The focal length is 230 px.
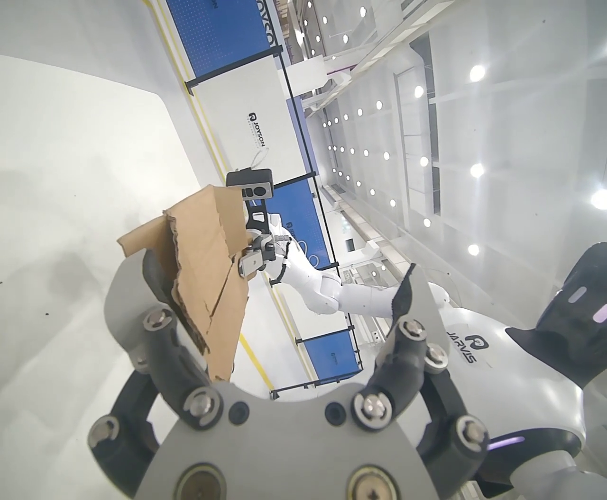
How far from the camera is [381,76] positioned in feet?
17.619

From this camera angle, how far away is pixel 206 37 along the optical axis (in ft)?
7.527

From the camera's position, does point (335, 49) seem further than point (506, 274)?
Yes

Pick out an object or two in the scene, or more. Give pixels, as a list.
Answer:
- carton (209, 273)

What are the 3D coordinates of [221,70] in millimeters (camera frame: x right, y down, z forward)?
(-762, -2034, 2423)

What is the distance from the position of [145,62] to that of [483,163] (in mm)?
5019

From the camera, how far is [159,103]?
1.850 ft

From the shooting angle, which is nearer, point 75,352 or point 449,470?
point 449,470

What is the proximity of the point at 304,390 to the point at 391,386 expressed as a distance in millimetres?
2823

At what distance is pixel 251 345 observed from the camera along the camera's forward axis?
225.1 centimetres

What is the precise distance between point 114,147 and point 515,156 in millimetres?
4969

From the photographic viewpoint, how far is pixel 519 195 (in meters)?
3.393

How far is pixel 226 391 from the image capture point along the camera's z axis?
6.3 centimetres

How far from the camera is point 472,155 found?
394.4 centimetres

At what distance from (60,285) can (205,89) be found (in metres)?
3.036

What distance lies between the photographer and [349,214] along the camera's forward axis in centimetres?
741.2

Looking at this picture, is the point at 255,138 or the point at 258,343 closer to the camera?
the point at 258,343

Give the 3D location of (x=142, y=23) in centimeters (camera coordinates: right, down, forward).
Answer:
(-130.5, -204.5, 181.2)
